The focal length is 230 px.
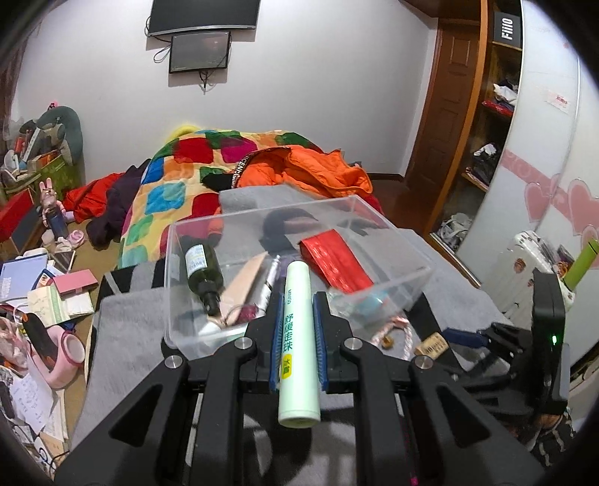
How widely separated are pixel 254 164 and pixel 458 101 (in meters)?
2.045

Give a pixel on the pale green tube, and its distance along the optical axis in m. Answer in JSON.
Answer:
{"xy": [297, 340], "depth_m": 0.091}

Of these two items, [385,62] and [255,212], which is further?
[385,62]

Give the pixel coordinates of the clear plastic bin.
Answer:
(419, 279)

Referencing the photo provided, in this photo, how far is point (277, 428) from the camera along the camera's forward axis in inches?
5.62

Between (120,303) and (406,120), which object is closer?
(120,303)

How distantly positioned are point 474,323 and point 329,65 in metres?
1.922

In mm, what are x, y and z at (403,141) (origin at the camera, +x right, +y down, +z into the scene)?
(1141, -1102, 2169)

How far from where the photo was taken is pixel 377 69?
5.060ft

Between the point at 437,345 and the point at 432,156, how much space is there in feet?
7.515

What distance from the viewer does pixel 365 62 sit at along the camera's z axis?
4.811ft

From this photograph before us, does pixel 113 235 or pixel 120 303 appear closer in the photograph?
pixel 120 303

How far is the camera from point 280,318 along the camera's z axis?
10.3 centimetres

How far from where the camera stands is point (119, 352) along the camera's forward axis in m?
0.167

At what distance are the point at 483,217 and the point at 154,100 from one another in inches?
89.17

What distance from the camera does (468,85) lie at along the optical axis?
1242 mm

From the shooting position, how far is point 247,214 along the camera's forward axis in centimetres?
27.4

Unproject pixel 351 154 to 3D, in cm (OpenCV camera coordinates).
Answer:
(50.3, -84.5, 207.7)

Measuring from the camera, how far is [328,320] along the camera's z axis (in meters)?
0.093
